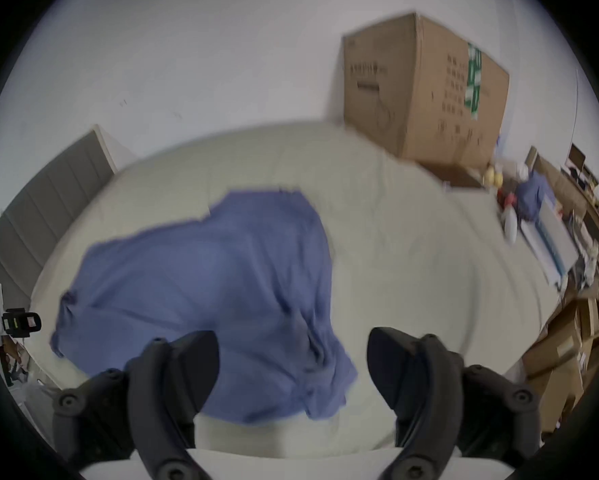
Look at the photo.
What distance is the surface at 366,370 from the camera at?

0.177 metres

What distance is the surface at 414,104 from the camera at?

0.398 metres

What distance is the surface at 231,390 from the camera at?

0.162 metres

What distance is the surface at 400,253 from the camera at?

0.286 metres

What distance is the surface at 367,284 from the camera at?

0.253 metres

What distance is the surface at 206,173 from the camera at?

0.508 metres

